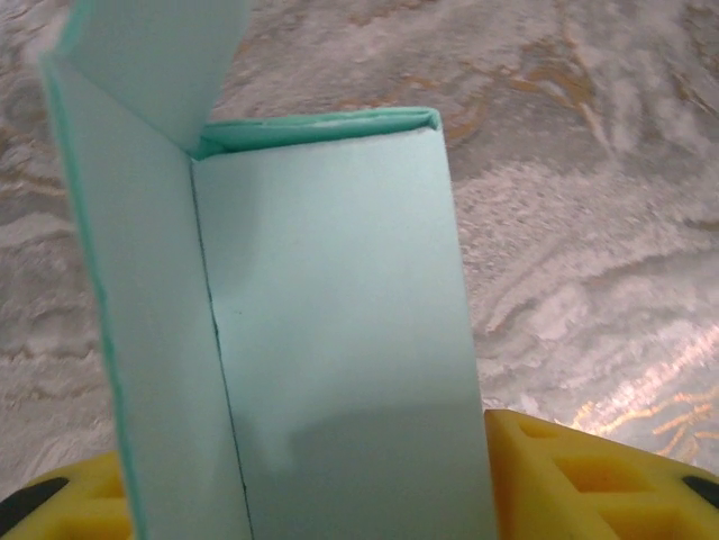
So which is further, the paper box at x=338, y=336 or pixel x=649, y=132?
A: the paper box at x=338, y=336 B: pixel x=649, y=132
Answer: B
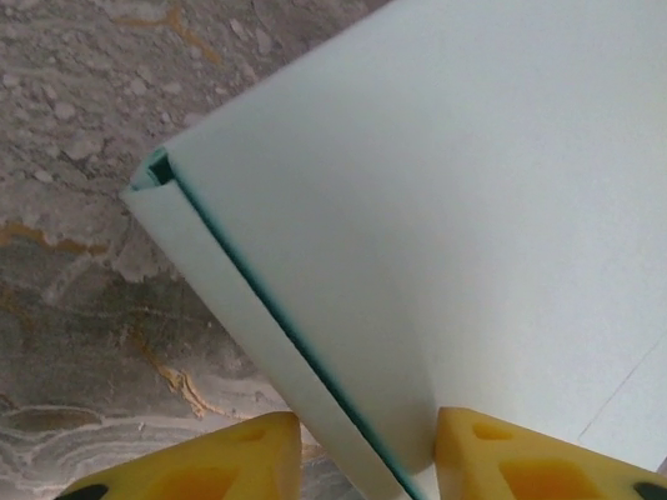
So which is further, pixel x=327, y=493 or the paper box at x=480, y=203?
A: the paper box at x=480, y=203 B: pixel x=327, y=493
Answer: B
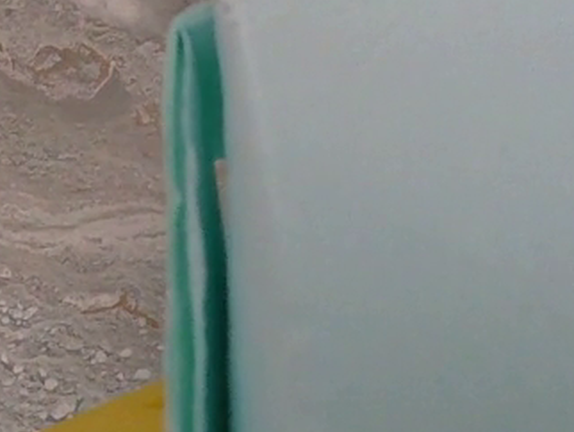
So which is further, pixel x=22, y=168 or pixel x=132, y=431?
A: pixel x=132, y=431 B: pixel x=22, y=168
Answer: B
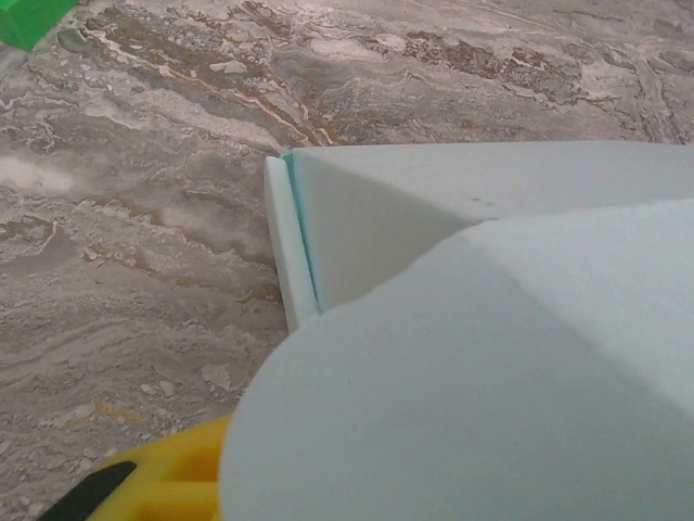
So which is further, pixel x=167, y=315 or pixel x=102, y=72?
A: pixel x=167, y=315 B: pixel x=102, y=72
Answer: B
